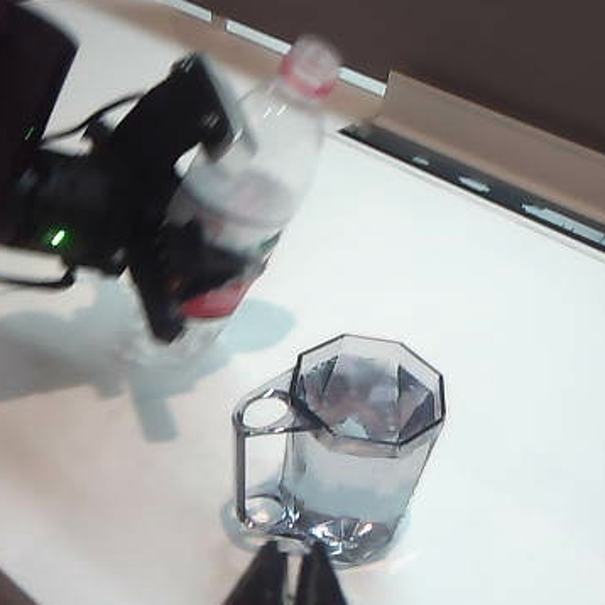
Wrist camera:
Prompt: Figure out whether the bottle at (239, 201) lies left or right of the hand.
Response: For the bottle at (239, 201), it's left.

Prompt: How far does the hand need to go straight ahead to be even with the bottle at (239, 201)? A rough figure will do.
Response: 31 cm from the fingertips.

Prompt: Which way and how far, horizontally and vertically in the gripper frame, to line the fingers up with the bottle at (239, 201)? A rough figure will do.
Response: Move the gripper 7 cm left and 10 cm down.

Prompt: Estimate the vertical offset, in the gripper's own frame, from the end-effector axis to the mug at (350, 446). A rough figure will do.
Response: The TCP, moving up or down in gripper coordinates to center on the mug at (350, 446), needs to go 18 cm down.

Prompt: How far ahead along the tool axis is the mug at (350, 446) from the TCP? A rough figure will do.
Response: Roughly 20 cm.

